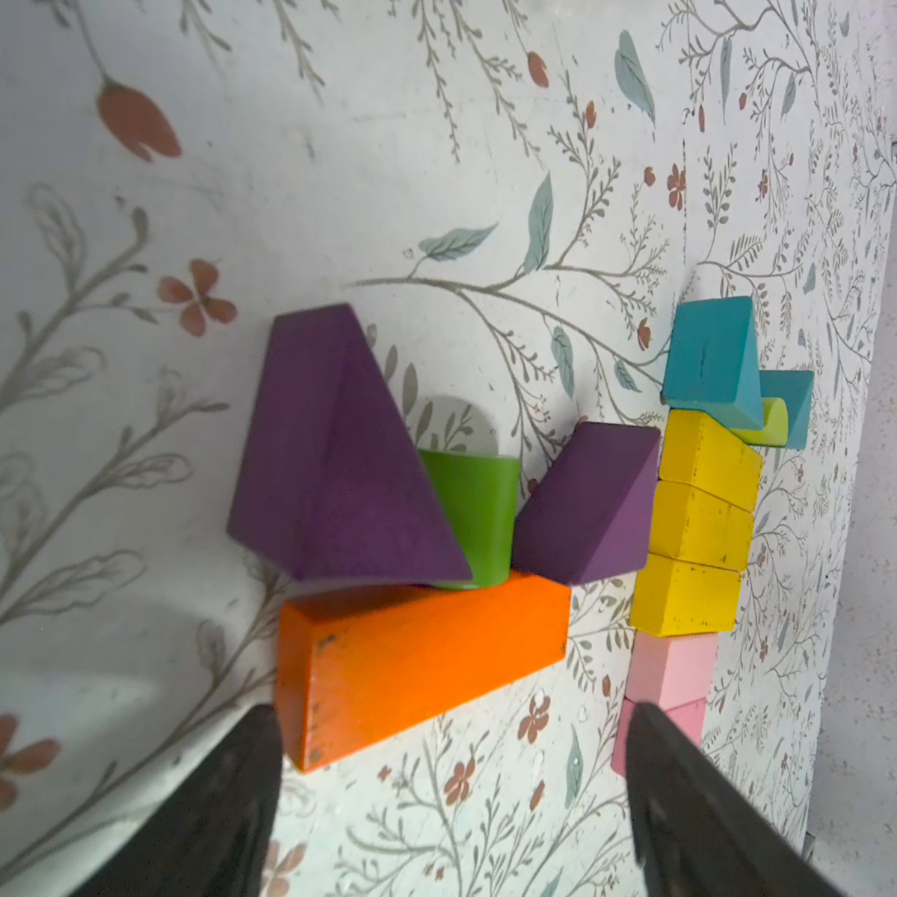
At what distance from the camera does the orange bar near (423, 660) appear (mm)? Reply in plain English. Seen from the camera, the orange bar near (423, 660) lies at a depth of 102mm.
I'm trying to aim at the orange bar near (423, 660) — tell me the sideways and up/down shift. Give it in mm. Reply in plain English. The alignment correction needed for the orange bar near (423, 660) in the tool frame is 8mm left and 5mm up.
